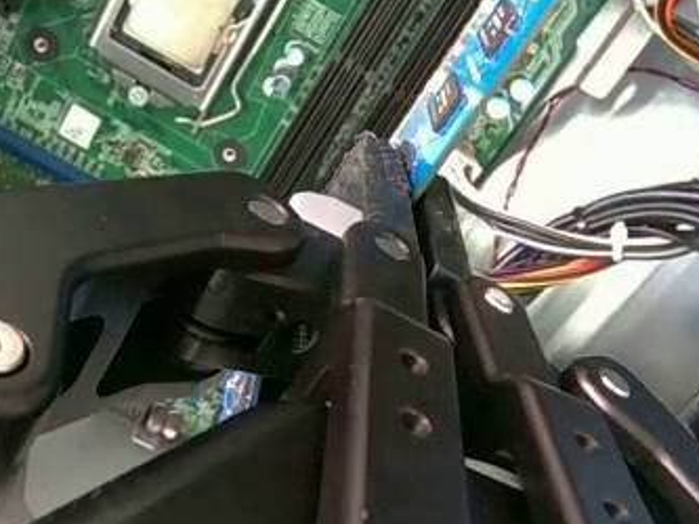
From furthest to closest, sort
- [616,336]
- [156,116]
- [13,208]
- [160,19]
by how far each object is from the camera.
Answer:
1. [616,336]
2. [156,116]
3. [160,19]
4. [13,208]

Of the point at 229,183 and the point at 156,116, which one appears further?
the point at 156,116

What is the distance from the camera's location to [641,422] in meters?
0.12

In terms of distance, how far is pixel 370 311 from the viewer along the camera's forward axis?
10.3 cm

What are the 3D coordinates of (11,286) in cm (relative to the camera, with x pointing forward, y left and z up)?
(8.2, 3.4, -0.2)

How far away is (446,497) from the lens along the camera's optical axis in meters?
0.08

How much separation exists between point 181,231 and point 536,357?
0.05 m

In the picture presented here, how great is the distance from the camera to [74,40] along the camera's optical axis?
0.926 ft

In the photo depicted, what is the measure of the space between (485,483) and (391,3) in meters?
0.21

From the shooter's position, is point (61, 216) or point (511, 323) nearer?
point (61, 216)

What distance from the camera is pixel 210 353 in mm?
113

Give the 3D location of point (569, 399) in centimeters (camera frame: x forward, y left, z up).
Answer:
(10.6, -2.8, -1.7)

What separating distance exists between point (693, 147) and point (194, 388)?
0.25m

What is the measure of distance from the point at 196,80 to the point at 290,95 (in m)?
0.03

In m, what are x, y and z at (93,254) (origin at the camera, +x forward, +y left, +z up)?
(0.091, 0.028, 0.001)

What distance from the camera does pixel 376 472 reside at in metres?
0.08

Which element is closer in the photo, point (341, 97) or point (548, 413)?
point (548, 413)

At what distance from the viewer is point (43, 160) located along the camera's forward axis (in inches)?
11.59

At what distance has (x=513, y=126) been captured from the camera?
288 millimetres

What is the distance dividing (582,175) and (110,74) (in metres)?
0.18

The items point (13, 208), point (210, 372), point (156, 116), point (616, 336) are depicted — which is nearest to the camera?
point (13, 208)

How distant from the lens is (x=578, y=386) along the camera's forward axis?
122mm

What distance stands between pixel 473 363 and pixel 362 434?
0.04 meters
